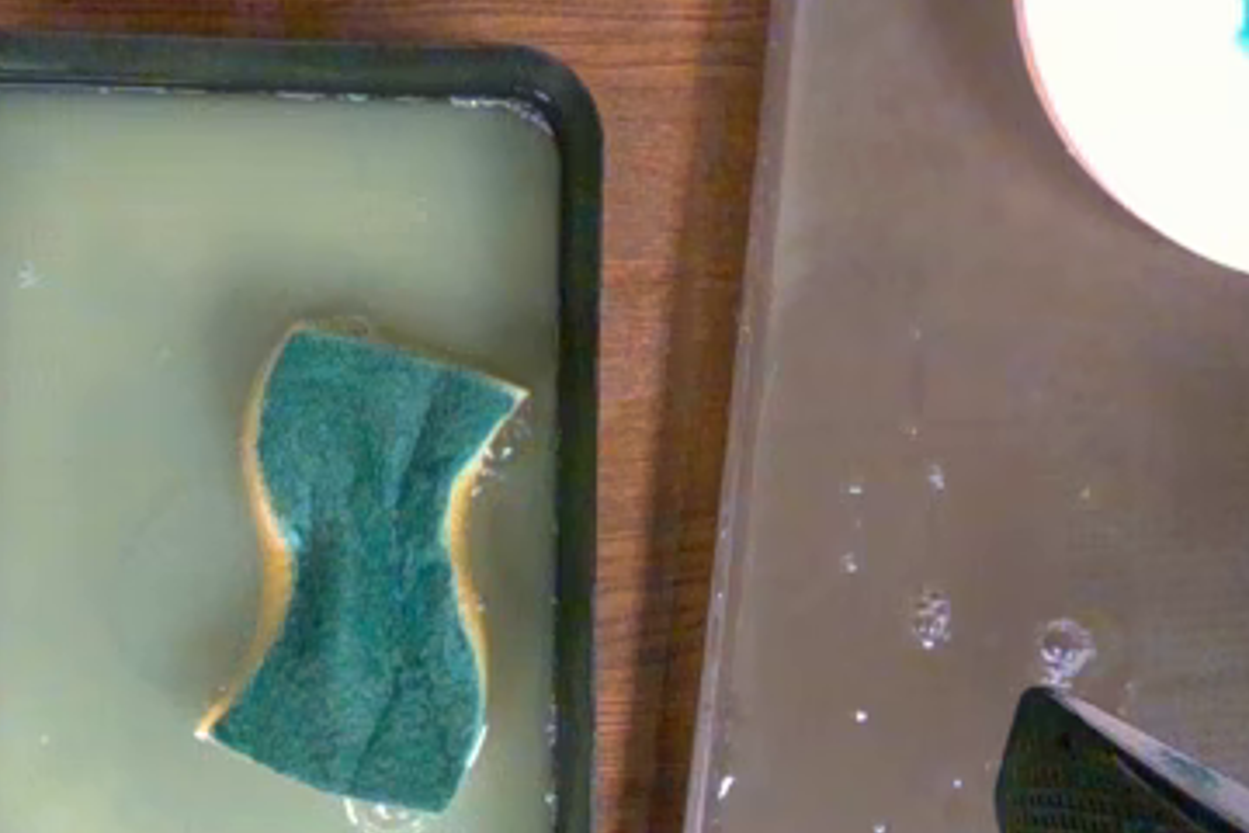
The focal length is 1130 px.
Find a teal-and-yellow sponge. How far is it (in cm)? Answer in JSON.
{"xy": [359, 567], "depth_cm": 29.9}
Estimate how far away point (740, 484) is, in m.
0.332
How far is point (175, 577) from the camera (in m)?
0.315
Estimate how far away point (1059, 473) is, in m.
0.338
